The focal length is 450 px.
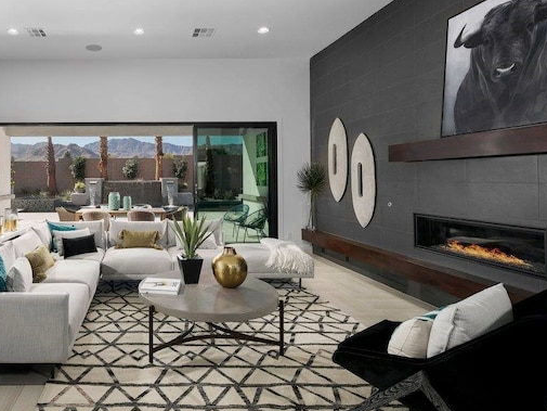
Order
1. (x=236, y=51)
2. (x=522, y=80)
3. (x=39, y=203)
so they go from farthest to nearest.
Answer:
(x=39, y=203)
(x=236, y=51)
(x=522, y=80)

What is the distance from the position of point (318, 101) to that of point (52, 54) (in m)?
4.19

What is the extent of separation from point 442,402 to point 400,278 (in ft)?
10.8

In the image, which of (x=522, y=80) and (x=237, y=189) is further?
(x=237, y=189)

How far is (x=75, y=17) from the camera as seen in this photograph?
5.26 m

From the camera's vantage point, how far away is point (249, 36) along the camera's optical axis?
20.3ft

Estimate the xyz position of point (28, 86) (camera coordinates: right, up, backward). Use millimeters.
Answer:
(-3905, 1901, -6975)

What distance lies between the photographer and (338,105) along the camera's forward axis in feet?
21.4

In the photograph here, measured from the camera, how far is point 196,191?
7443mm

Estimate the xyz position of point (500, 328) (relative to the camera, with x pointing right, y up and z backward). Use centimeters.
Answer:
(87, -47, -178)

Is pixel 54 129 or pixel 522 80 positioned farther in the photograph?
pixel 54 129

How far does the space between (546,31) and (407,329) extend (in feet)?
7.58

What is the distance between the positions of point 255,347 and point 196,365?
20.3 inches

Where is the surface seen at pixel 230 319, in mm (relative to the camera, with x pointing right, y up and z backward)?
(-270, -704, -2786)

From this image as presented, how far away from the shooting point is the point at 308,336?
3592mm

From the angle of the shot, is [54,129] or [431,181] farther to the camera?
[54,129]

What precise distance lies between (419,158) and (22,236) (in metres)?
3.77

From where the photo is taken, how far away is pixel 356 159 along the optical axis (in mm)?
5891

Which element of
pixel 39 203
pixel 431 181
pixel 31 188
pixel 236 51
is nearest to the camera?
pixel 431 181

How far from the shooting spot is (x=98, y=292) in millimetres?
4866

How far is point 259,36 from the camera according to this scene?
622 cm

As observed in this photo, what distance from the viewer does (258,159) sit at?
761cm

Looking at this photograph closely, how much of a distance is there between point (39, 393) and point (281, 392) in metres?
1.39
